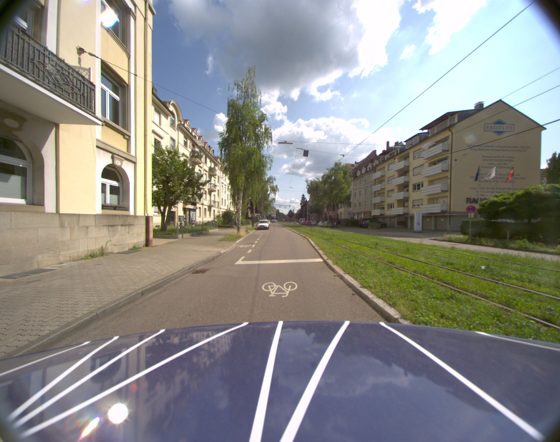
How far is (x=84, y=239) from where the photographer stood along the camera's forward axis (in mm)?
6579

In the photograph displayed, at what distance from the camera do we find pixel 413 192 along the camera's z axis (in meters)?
34.5

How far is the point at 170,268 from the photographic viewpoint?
6.63m

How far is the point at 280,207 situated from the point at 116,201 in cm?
5204

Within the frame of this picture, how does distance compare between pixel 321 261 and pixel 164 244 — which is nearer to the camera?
pixel 321 261

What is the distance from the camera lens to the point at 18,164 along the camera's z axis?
17.7 ft

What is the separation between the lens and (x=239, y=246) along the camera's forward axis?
41.9 feet

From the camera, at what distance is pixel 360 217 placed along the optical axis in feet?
183

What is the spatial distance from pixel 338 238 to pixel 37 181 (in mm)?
16188

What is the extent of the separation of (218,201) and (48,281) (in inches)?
1613

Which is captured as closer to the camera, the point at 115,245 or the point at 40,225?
the point at 40,225

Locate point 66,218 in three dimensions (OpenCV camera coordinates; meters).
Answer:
(-6.63, -0.16, 6.07)

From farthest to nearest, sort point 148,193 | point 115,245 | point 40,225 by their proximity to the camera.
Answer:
point 148,193 → point 115,245 → point 40,225

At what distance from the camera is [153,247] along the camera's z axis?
10735 millimetres

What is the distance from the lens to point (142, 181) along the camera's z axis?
9.54 metres

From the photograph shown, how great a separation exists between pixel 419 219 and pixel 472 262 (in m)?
22.4

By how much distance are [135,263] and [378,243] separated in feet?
44.3

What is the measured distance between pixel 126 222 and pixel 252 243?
24.6 ft

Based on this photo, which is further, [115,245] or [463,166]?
[463,166]

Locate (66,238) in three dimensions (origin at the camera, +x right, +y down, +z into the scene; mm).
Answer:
(-6557, 458, 6022)

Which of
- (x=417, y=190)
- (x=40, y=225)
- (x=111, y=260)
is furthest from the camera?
(x=417, y=190)

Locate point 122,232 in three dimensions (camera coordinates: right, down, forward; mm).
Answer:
(-6656, 375, 8231)

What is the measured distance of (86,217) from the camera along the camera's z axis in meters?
6.72
